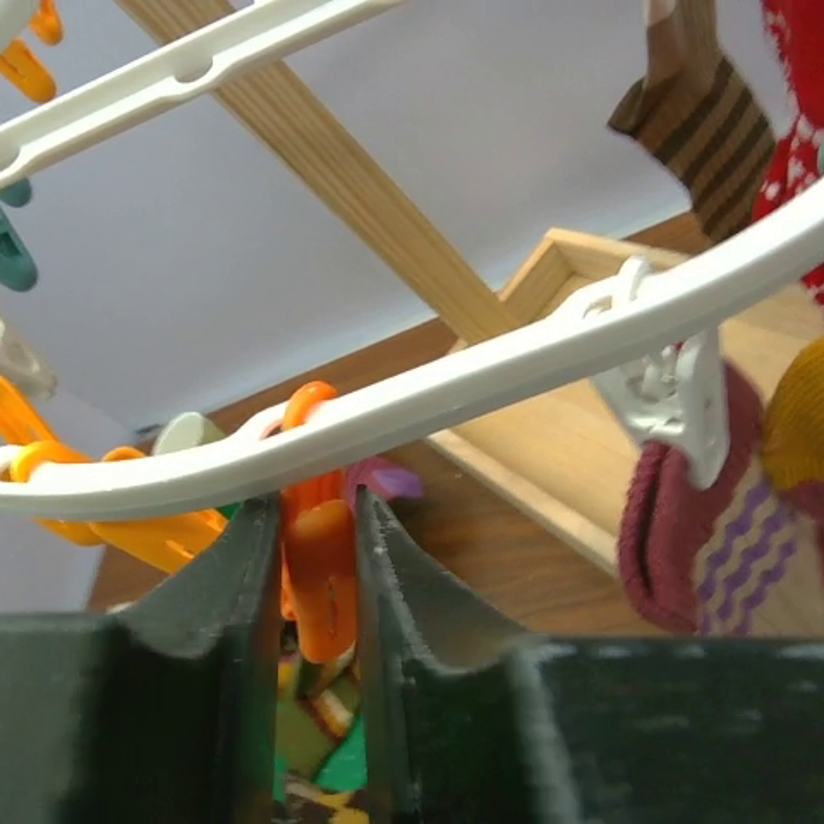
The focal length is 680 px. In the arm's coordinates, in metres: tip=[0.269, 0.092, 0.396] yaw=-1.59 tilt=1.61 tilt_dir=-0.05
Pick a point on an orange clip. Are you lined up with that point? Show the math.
Orange clip: pixel (318, 519)
Spot straight below the gripper: (759, 820)
Offset right in the picture: about 0.010 m, after correcting for the viewing angle (in raw pixels, the point is left of the landing spot)
Offset up in the picture: about -0.015 m, after correcting for the viewing angle (in raw pixels, the point is above the landing spot)
Picture right, in the arm's axes = (cos(yaw), sin(yaw)) = (cos(-1.59), sin(-1.59)) = (-0.019, -1.000)
Picture up, in the arm's axes = (-sin(yaw), cos(yaw)) = (1.000, -0.019)
Move = offset right * picture right + offset up * picture up = 0.010 * (-0.019, -1.000) + (-0.015) * (1.000, -0.019) = (-0.015, -0.010) m
Goal = tip + move = (0.269, 0.092) + (-0.015, -0.010) = (0.254, 0.082) m
Distance to move = sqrt((-0.015)^2 + (-0.010)^2) = 0.018 m
Lined up (within 0.02 m)? 0.018 < 0.02, so yes
